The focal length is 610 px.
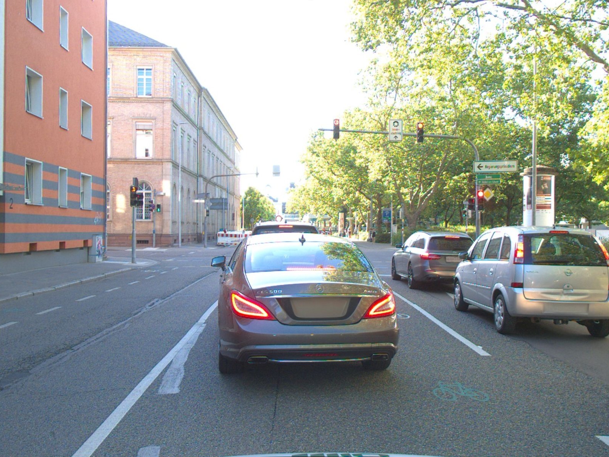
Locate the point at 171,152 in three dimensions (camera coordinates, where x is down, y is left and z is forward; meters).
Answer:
(-5.25, 9.58, 44.42)

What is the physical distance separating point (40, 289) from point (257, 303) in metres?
11.3

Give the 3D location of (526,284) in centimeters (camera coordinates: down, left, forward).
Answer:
(77, -323, 894)

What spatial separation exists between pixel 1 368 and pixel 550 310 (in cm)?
725

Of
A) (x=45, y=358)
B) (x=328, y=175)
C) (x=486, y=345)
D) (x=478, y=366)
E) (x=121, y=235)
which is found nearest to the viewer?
(x=478, y=366)

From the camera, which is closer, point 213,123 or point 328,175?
point 213,123

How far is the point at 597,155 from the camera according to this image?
18001 mm

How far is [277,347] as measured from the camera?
18.2 feet

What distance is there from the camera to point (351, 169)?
65.8 meters

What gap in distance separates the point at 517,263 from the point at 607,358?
1947 mm

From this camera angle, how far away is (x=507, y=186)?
187ft

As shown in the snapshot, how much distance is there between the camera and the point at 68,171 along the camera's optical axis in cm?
2276

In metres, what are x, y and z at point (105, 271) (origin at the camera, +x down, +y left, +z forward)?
(1.38, 6.73, 20.86)

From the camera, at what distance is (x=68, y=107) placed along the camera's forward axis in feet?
74.8

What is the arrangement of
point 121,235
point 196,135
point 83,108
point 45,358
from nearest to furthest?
point 45,358, point 83,108, point 121,235, point 196,135

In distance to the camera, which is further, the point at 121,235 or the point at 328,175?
the point at 328,175

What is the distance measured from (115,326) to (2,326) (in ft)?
6.08

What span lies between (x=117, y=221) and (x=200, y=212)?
1309 cm

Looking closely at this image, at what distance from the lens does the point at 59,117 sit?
21899 mm

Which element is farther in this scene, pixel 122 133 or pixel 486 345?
pixel 122 133

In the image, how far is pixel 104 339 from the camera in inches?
341

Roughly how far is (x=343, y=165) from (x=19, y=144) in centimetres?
4983

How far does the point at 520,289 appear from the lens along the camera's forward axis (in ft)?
29.5
